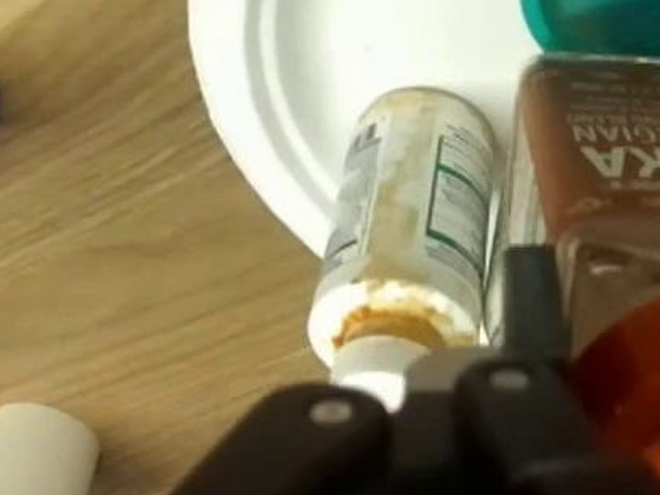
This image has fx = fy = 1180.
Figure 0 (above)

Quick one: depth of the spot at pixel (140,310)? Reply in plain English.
Roughly 43.7cm from the viewpoint.
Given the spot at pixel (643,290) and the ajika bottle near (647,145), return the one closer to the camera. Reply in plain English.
The spot at pixel (643,290) is nearer.
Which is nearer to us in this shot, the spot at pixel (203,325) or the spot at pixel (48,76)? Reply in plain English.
The spot at pixel (48,76) is the nearer one.
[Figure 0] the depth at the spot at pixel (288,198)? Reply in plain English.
The depth is 34.5cm.
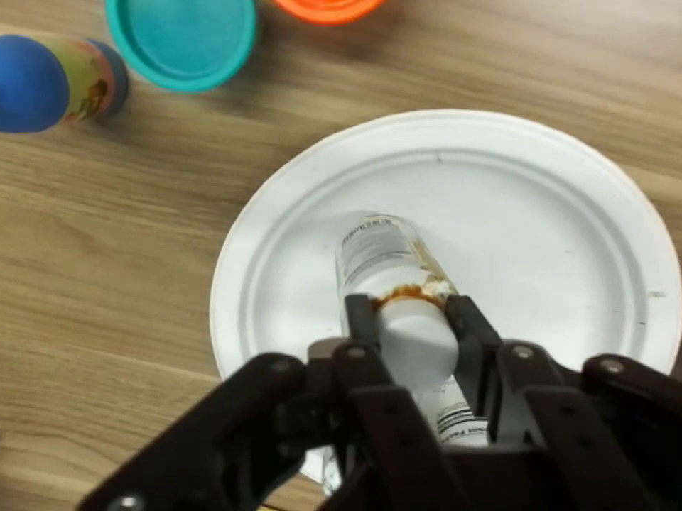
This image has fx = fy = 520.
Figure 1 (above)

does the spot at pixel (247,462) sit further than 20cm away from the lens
no
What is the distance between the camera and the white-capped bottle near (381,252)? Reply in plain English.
I'd estimate 19.3cm.
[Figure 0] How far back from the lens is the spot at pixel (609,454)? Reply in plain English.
10.6cm or so.
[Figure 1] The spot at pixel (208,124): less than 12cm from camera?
no
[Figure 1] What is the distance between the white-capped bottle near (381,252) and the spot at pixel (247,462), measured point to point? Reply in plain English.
Somewhere around 10.6cm.
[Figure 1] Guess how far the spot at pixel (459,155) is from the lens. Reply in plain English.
It's roughly 22.0cm from the lens.
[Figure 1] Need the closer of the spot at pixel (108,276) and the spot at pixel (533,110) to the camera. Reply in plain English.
The spot at pixel (533,110), by the look of it.
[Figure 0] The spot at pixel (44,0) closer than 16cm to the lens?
no
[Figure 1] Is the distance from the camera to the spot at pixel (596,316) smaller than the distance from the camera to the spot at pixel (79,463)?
yes
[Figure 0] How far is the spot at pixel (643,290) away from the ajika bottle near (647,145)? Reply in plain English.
Close to 3.8cm.
